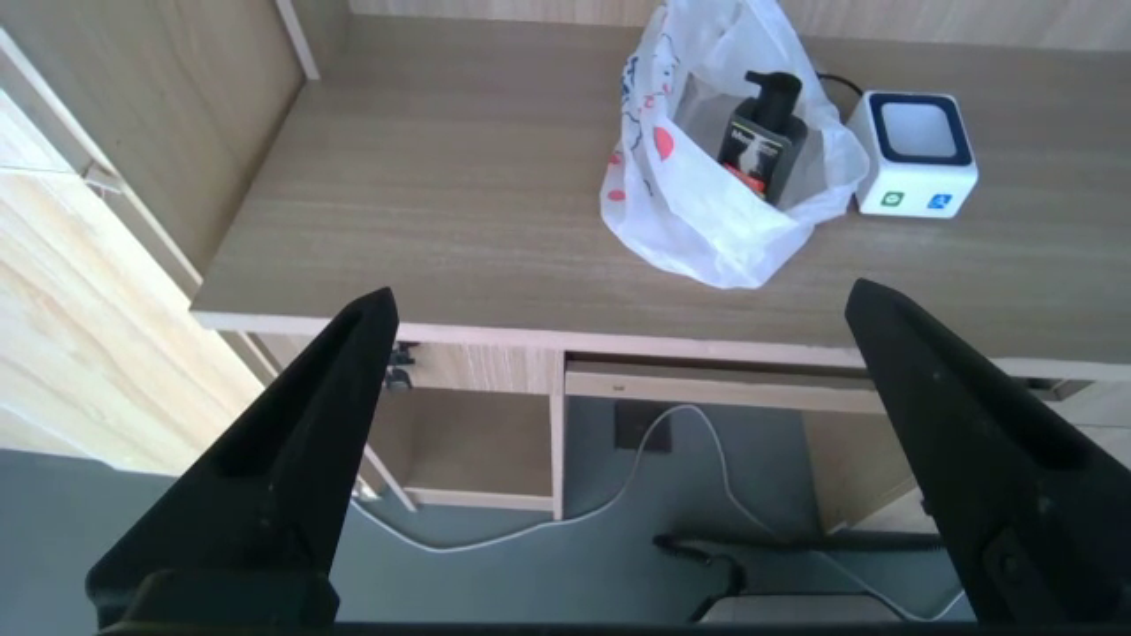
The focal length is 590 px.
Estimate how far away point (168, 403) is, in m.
0.762
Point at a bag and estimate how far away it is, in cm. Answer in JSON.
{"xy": [684, 212], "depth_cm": 47.5}
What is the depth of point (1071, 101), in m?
0.672
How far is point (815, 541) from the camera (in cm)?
104.7
